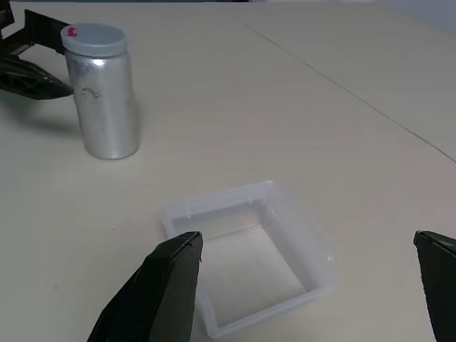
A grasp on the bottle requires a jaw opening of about 5.3 cm.
